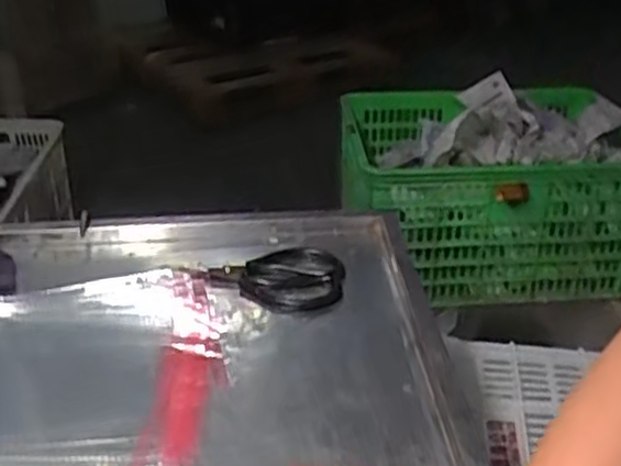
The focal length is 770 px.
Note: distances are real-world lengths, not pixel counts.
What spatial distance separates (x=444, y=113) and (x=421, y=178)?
0.406 meters

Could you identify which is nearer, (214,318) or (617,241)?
(214,318)

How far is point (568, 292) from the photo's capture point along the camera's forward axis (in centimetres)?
155.7

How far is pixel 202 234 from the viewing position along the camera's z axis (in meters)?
0.838

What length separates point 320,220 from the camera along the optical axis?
0.854 m

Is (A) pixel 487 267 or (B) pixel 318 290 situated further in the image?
(A) pixel 487 267

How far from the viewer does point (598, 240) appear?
149.2 centimetres

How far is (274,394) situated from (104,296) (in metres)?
0.208

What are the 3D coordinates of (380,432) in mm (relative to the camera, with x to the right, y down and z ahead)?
(55, 157, 608)

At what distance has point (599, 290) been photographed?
1567mm

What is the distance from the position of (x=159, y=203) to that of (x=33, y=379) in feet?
7.162

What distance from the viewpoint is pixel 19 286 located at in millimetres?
768

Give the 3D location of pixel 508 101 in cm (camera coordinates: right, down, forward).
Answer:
(42.2, -28.0, 163.4)

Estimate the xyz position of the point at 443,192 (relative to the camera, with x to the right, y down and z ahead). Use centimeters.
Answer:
(24.7, -7.5, 142.7)

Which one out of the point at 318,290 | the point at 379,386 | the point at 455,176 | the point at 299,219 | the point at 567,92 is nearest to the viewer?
the point at 379,386

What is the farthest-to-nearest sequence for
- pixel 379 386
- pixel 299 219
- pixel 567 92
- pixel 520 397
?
pixel 567 92, pixel 520 397, pixel 299 219, pixel 379 386

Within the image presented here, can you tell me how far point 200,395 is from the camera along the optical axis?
65.0 centimetres

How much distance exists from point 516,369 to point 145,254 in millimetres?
500

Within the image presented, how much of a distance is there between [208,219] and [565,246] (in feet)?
2.938

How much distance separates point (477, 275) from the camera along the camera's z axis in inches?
59.58

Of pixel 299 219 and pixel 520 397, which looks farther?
pixel 520 397

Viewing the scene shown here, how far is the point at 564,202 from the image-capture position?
144.6 cm

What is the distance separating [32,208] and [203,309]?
4.714 feet
